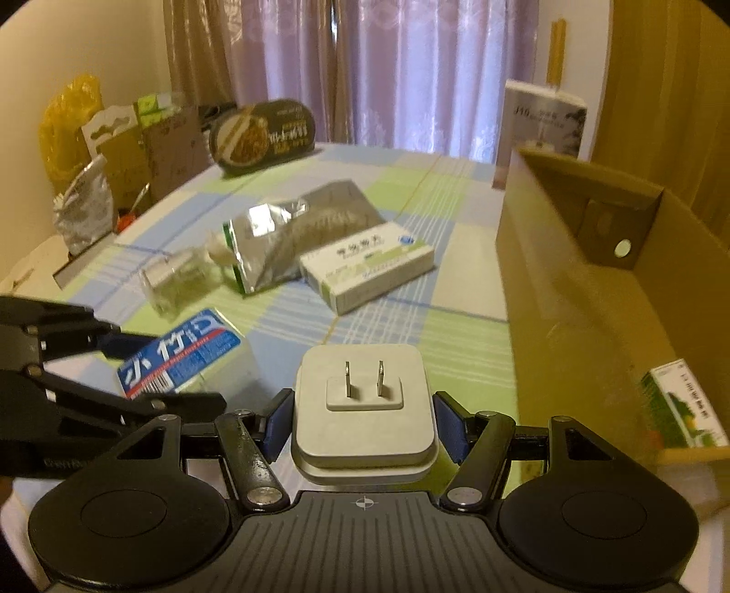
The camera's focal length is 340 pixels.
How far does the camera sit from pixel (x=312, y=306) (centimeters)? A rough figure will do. Approximately 32 centimeters.
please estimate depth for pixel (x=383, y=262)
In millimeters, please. Approximately 326 millimeters.
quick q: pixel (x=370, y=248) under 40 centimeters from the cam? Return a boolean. True
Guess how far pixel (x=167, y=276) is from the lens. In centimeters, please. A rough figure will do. Approximately 30 centimeters.
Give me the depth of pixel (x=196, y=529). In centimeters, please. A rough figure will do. Approximately 4 centimeters.
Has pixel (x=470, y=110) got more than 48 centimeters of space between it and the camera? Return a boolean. True
